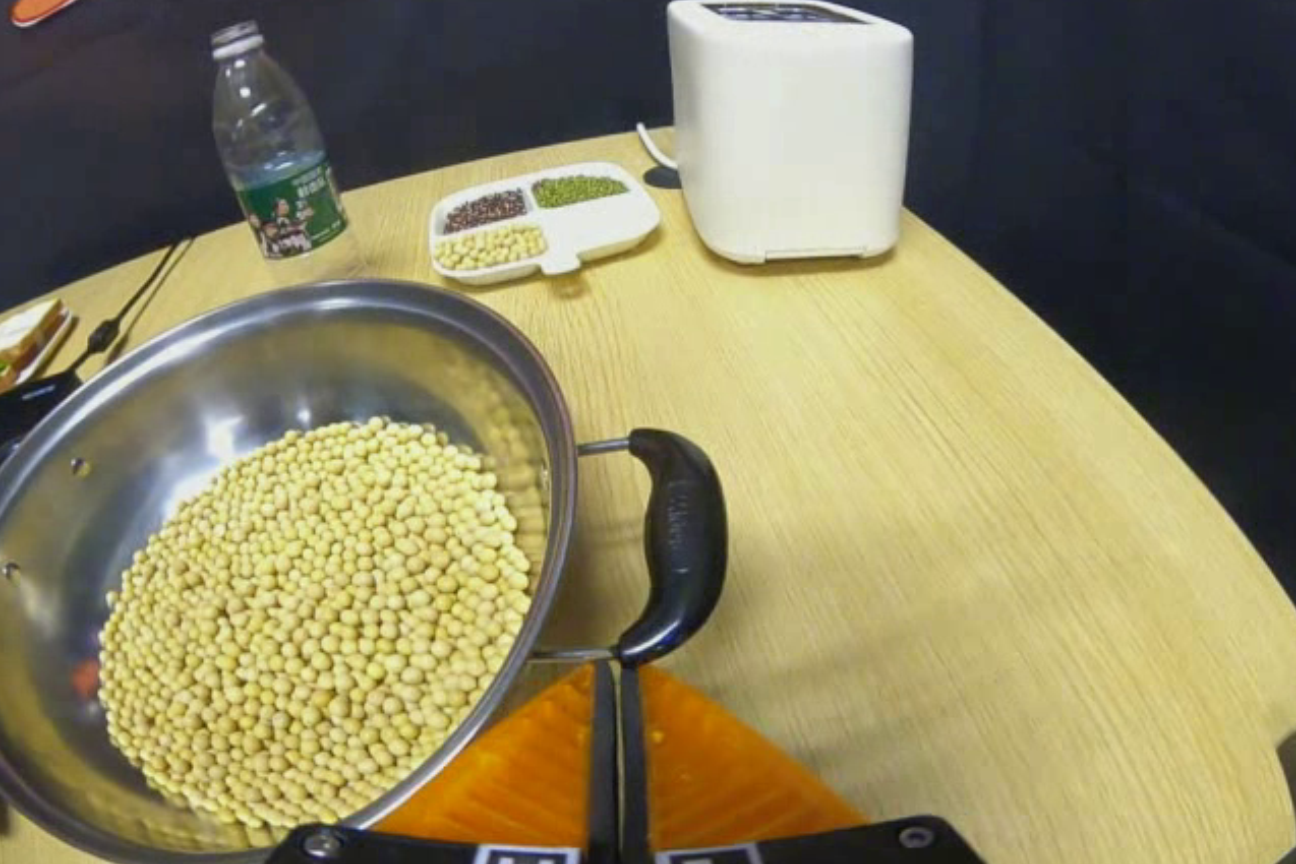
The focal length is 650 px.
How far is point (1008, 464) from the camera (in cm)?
22.9
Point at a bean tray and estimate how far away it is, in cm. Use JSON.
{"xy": [546, 220], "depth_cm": 42.9}
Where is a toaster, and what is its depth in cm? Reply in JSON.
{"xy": [790, 129], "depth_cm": 30.6}
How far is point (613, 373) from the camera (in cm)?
31.4
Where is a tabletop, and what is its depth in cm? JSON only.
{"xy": [993, 499], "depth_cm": 21.8}
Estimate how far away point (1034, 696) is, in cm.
15.1
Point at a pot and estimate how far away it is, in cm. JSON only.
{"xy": [261, 560], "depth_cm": 22.9}
